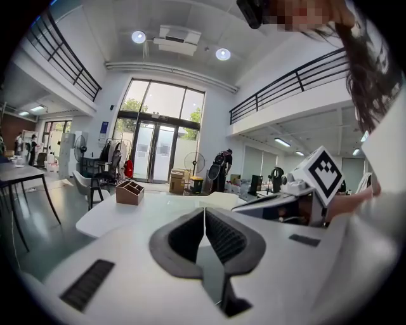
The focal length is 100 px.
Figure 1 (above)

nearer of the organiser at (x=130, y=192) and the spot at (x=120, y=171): organiser at (x=130, y=192)
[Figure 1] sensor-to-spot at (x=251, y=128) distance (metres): 2.81
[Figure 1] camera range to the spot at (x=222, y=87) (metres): 3.71
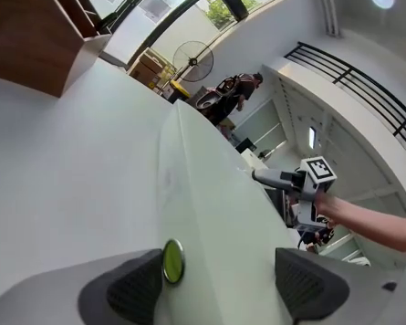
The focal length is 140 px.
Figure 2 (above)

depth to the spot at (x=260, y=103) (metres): 3.83
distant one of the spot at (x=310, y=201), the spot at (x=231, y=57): spot at (x=231, y=57)
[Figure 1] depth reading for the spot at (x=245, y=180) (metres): 3.98
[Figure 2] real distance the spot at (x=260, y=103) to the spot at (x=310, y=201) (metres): 4.34
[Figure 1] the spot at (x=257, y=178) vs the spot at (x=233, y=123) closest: spot at (x=233, y=123)
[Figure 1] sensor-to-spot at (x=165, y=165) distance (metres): 3.56
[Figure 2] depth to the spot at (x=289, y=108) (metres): 4.04
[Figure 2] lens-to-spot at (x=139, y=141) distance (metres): 0.18
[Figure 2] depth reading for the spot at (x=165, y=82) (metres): 2.25
